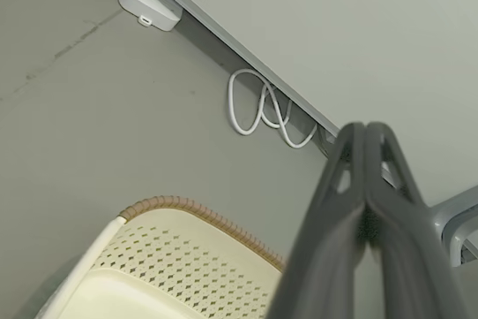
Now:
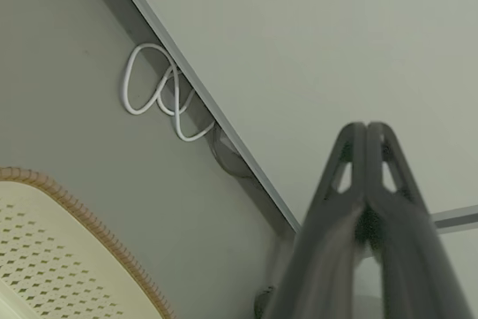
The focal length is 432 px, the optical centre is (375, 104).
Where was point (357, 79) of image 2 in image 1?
[436, 44]
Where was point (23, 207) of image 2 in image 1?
[176, 230]
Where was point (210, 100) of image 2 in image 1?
[307, 105]
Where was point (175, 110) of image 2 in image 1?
[280, 122]
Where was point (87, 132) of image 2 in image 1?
[212, 160]
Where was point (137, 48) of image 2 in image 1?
[232, 76]
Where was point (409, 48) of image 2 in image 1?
out of view
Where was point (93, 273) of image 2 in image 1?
[247, 276]
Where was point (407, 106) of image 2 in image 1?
out of view
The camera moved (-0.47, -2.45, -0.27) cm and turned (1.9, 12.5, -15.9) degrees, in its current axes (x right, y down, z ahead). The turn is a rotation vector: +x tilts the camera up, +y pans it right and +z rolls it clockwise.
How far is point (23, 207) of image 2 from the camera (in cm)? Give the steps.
Match in image 1: (176, 230)
Lens distortion: too large to triangulate
Estimated depth ≈ 37.6 cm
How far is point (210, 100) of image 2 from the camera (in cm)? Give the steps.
Match in image 1: (307, 105)
Lens distortion: small
Without the rotation = (307, 105) rotated by (-1.9, -12.5, 15.9) degrees = (207, 86)
Shift in y = 86 - 100 = -14 px
Pixels from centre = 86 - 104 = -18 px
Depth = (focal length · move down - pixels from centre · move ahead) / shift = (432 · (-2.45) - (-18) · (-0.27)) / (-14) = (-1058.4 - 4.86) / (-14) = -1063.26 / (-14) = 75.9 cm
